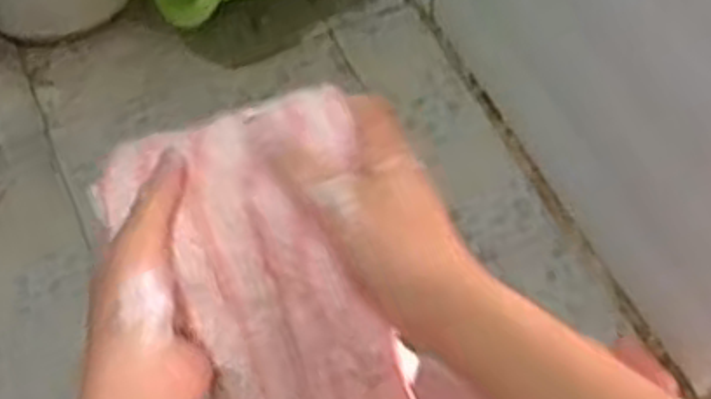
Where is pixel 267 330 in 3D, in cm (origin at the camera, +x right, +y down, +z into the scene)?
(-4.2, 6.3, 50.7)

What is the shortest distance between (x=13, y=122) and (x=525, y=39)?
0.50 metres

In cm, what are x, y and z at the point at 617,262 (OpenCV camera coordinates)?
(21.7, 5.2, 91.6)

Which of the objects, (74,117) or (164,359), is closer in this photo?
(164,359)

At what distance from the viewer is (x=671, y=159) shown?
78.0 cm

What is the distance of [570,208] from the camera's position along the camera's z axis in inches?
37.75

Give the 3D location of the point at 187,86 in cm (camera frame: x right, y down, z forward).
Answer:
(-16.9, -11.4, 105.5)

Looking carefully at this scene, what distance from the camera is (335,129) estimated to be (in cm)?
49.5

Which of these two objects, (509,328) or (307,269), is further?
(307,269)

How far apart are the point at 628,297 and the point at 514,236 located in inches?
4.33

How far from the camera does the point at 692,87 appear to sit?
72.6cm

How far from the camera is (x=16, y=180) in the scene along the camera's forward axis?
990 mm

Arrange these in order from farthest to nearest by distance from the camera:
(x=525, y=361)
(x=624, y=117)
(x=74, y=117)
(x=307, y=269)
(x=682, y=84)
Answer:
(x=74, y=117) > (x=624, y=117) > (x=682, y=84) > (x=307, y=269) > (x=525, y=361)

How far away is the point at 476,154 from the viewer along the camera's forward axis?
3.318ft

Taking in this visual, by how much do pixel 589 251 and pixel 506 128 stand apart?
0.491 ft

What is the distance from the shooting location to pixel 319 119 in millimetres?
501

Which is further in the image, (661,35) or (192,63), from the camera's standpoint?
(192,63)

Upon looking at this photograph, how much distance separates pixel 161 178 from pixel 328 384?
0.14 metres

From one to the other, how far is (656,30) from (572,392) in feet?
1.33

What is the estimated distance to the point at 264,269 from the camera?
0.49m

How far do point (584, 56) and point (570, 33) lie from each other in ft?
0.07

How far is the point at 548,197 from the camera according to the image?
3.202ft

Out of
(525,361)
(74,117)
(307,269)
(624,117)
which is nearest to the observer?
(525,361)
